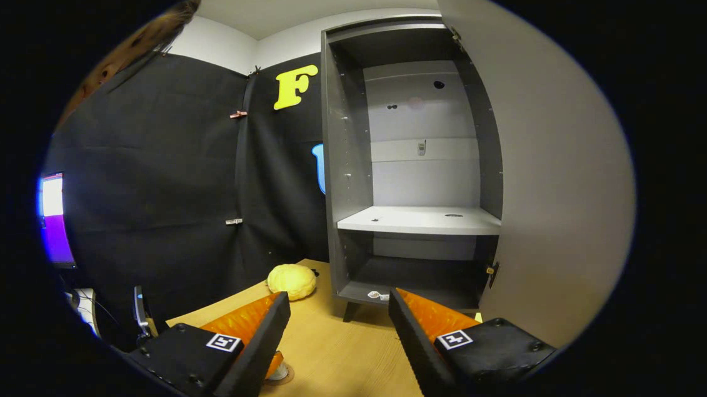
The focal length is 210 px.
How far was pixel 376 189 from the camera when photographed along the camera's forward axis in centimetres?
63.9

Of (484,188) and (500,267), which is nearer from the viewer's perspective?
(500,267)

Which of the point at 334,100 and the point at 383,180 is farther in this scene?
the point at 383,180

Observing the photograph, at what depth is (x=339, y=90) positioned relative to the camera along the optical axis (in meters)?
0.443

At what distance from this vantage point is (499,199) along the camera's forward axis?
0.350 m

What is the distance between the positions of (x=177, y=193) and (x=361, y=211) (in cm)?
85.2

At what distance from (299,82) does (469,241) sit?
1.128 m

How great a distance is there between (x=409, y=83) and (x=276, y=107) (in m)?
0.716

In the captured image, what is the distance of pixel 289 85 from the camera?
0.907 metres

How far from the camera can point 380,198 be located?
2.088 ft

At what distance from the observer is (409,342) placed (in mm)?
83

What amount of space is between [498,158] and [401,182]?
1.037 ft

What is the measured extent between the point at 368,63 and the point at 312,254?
99.3cm

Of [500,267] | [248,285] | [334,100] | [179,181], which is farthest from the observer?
[248,285]

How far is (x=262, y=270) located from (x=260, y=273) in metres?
0.028

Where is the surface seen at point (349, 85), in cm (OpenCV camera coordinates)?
(-0.4, -37.6, 50.2)

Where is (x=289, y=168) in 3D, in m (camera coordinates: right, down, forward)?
(-0.309, -0.168, 0.927)

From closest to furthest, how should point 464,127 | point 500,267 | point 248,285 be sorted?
point 500,267 < point 464,127 < point 248,285

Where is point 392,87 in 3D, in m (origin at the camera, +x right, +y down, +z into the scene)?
(0.141, -0.434, 0.589)

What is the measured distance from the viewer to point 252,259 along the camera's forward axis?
1.014 metres

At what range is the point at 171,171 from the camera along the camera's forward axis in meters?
0.639

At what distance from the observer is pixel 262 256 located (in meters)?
1.024

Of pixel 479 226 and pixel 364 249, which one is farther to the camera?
pixel 364 249
